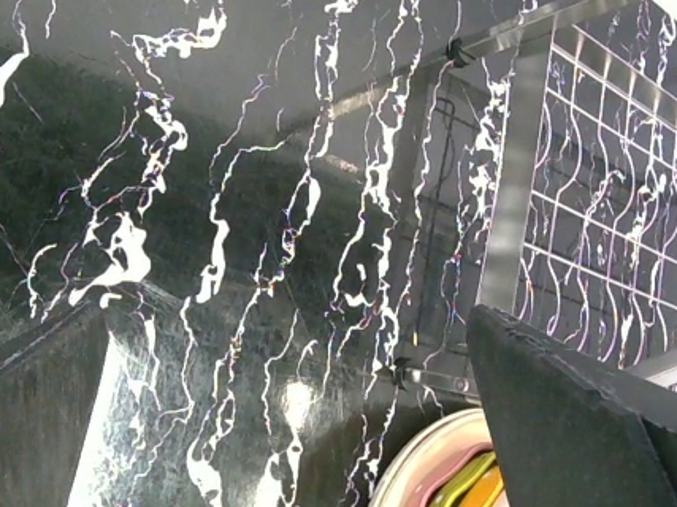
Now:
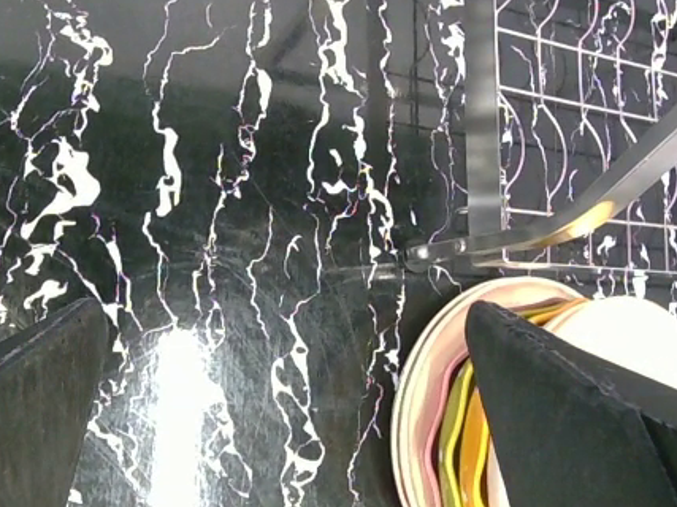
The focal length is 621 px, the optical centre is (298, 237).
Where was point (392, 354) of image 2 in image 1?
[373, 463]
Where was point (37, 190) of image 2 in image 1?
[92, 260]
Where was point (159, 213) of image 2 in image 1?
[198, 299]
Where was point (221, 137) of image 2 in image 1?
[267, 236]
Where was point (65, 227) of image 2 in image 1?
[111, 299]
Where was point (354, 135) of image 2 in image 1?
[380, 254]
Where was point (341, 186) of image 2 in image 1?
[360, 299]
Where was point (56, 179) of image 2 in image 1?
[112, 252]
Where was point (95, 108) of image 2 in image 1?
[162, 189]
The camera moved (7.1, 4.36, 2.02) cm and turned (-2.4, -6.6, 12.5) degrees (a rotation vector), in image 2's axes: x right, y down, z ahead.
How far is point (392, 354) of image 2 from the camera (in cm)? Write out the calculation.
In image 1: (373, 463)
Lens distortion: small
With the camera's turn undone = (373, 463) rotated by (2.4, 6.6, -12.5) degrees = (490, 410)
Shift in x = 490 - 392 = 98 px
Pixels from centre = 490 - 298 = 192 px
Depth = (focal length × move right - pixels from centre × move ahead) / shift = (621 × 7.1 - 192 × 2.02) / 98 = (4409.1 - 387.84) / 98 = 4021.26 / 98 = 41.0 cm
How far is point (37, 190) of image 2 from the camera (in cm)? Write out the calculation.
In image 1: (92, 260)
Lens distortion: small
With the camera's turn undone = (92, 260) rotated by (2.4, 6.6, -12.5) degrees = (175, 269)
Shift in x = 175 - 37 = 138 px
Pixels from centre = 175 - 298 = -123 px
Depth = (focal length × move right - pixels from centre × move ahead) / shift = (621 × 7.1 - (-123) × 2.02) / 138 = (4409.1 - (-248.46)) / 138 = 4657.56 / 138 = 33.8 cm
